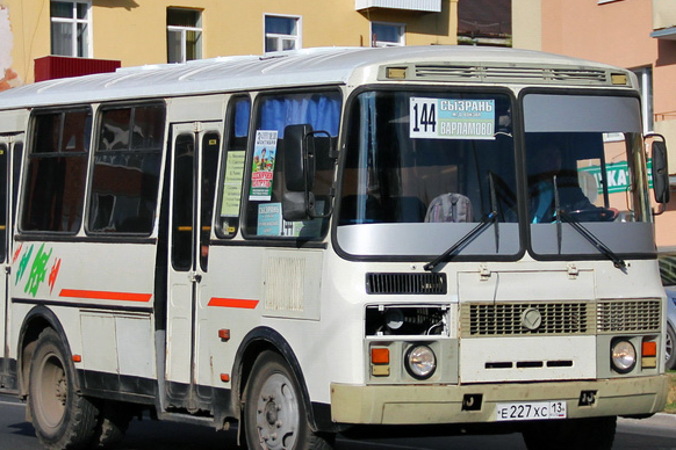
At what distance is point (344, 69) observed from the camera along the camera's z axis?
11558 mm

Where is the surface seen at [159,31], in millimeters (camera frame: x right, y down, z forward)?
(-5041, -5469, 49936)

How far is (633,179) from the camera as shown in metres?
12.2

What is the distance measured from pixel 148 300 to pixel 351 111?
9.79 ft

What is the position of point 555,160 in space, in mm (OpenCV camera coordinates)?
(1445, -427, 11665)

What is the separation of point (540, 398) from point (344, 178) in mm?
1905

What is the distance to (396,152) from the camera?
1128 centimetres

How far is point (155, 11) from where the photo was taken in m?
49.8

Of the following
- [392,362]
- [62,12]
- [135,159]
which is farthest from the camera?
[62,12]

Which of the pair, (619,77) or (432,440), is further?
(432,440)

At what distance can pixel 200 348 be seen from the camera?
1294 centimetres

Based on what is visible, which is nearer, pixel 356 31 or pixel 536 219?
pixel 536 219

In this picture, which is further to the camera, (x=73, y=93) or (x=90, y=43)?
(x=90, y=43)

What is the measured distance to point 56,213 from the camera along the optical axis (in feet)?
49.3

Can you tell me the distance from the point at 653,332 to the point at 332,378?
2.28m

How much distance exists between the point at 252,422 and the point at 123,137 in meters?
3.01

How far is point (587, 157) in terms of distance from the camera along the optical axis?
11.8 metres

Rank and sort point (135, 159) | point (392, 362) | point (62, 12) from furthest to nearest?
point (62, 12) → point (135, 159) → point (392, 362)

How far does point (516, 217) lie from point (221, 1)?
4035 centimetres

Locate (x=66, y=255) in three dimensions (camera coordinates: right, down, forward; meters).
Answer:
(-2.25, 0.25, 14.78)

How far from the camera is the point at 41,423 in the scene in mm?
15209

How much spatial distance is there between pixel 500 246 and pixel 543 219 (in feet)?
1.29

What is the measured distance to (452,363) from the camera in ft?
36.8
